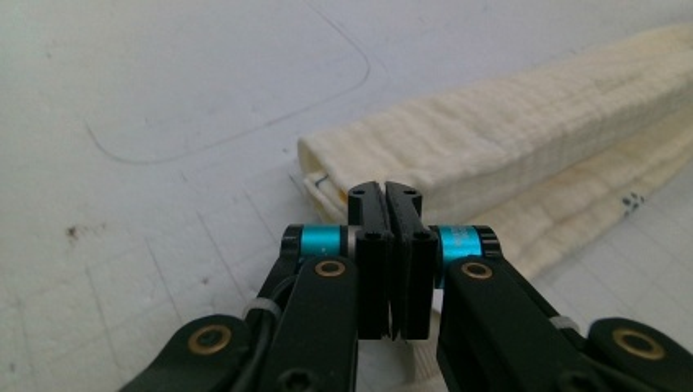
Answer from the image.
Give me the depth of the point at column 87, row 18.
About 19.9 cm

In terms of distance from the camera, does the point at column 48, row 276 exceed the towel @ column 530, row 123? True or false?
False

Find the distance between the towel @ column 530, row 123 and the point at column 103, row 236.
About 17.2 cm

Estimate how far from the lens the point at column 53, row 232 is.
About 12.5 cm

Guess how far the point at column 110, row 129 is from the lens.
About 15.5 cm

Estimate the real-world distance between the point at column 110, row 129 and the point at column 48, row 276.
About 6.8 cm

How far is the point at column 53, row 232 to the point at column 585, row 226?
About 21.1 cm

